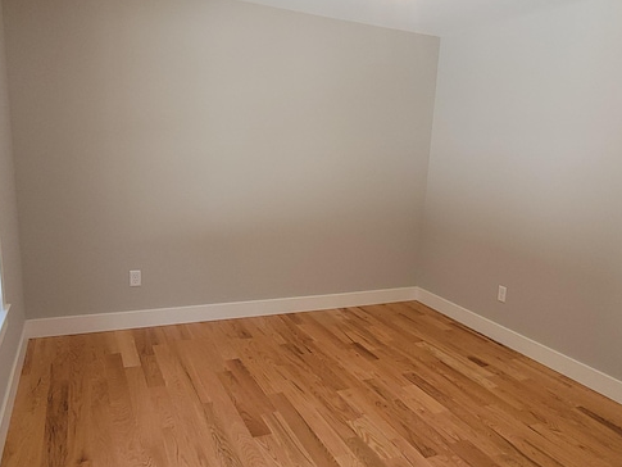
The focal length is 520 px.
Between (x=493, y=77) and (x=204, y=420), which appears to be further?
(x=493, y=77)

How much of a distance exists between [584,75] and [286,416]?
256 centimetres

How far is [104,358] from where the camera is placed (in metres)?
3.15

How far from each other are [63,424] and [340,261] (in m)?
2.34

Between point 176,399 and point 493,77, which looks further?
point 493,77

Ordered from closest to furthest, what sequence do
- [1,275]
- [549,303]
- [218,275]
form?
1. [1,275]
2. [549,303]
3. [218,275]

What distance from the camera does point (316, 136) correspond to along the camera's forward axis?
3927mm

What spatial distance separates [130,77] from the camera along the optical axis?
11.1 feet

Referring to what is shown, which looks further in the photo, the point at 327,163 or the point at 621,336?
the point at 327,163

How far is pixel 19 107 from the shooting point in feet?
10.4

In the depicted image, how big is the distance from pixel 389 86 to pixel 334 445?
281 centimetres

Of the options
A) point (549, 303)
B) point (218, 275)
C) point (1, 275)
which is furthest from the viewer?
point (218, 275)

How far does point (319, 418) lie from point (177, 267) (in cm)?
166

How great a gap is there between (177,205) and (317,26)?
163cm

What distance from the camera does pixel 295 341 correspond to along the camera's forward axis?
351 cm

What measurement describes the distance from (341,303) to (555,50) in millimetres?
2402

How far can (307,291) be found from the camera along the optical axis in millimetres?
4137

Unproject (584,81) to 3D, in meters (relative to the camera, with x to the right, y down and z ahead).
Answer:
(1.61, -0.89, 2.97)

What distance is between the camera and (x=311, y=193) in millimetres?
3986

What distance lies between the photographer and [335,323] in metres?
3.89

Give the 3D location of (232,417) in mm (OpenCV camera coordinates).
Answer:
(-381, 902, 2528)

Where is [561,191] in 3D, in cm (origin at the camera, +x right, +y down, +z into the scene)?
(156, -26, 314)

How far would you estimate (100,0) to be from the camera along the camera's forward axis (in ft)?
10.6
